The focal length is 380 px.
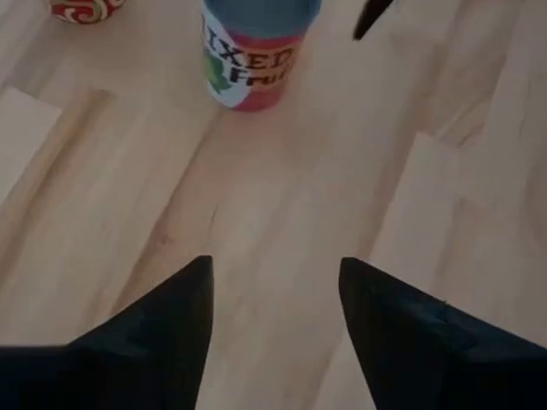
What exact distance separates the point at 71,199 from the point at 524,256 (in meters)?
0.325

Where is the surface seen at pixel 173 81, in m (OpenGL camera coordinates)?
(-0.072, 0.089, -0.271)

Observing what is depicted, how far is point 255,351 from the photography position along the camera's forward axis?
24.5 cm

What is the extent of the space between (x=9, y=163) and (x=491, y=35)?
1.256 ft

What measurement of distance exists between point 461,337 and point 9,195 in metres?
0.267

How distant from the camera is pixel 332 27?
0.995 ft

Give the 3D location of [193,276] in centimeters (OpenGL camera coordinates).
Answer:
(-1.9, -1.7, -8.7)

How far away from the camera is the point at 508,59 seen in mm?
328

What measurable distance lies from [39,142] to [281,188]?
16.7 cm

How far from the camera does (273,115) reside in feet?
0.917

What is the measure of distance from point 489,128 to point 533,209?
0.070 meters

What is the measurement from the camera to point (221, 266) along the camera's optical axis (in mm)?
252

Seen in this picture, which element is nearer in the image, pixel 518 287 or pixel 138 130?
pixel 138 130

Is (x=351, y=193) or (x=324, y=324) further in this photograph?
(x=351, y=193)

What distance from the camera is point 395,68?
0.306 meters

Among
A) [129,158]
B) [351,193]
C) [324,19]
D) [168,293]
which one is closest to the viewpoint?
[168,293]

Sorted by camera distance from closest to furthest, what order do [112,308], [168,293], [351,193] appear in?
[168,293], [112,308], [351,193]

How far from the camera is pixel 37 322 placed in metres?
0.224

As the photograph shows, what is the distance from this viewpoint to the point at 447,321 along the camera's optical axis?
0.228 ft

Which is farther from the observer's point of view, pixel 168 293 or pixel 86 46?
pixel 86 46

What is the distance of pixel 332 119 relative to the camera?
0.943ft

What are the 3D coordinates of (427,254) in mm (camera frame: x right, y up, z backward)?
(110, -35, -280)

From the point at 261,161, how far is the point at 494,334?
216 millimetres
